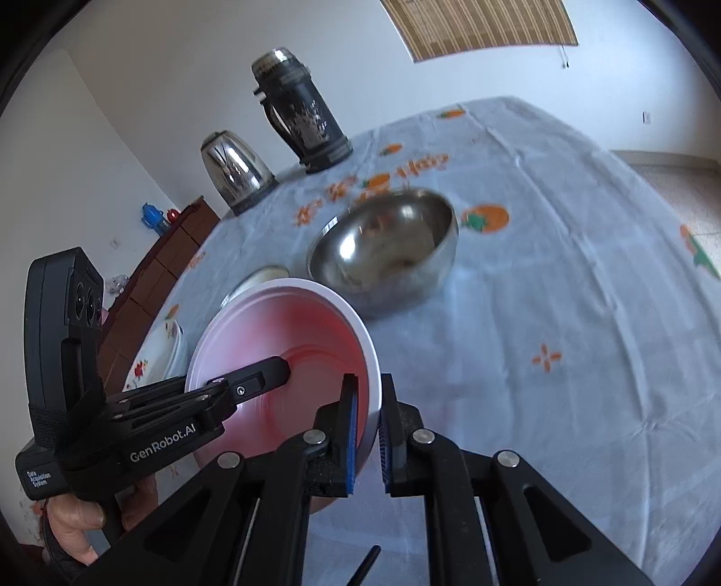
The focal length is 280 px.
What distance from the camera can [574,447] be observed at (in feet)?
0.368

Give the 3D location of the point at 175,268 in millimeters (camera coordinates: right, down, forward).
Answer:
(-1569, -346, 1921)

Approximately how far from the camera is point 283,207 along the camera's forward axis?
0.544 metres

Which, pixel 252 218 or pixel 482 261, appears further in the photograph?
pixel 252 218

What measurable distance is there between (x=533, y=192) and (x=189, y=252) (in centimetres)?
251.9

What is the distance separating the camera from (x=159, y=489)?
0.714 feet

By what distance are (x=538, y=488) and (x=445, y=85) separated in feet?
6.356

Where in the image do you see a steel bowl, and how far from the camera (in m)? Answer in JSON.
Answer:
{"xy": [388, 253], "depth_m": 0.257}

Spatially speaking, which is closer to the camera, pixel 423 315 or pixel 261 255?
pixel 423 315

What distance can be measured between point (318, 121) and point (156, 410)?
625 millimetres

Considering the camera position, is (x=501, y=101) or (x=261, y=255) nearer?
(x=261, y=255)

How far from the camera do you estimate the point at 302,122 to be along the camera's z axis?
49.9cm

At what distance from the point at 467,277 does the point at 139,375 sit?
502 mm

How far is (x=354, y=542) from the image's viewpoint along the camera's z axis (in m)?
0.132

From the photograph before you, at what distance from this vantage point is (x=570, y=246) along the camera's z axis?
192mm

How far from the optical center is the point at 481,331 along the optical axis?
19.0cm

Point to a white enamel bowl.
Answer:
(266,274)

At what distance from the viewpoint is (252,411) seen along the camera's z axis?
0.155 meters

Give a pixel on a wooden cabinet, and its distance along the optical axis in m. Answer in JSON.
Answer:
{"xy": [167, 253], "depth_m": 1.844}

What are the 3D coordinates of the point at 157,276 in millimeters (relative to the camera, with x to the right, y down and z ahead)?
(-1635, -267, 1748)
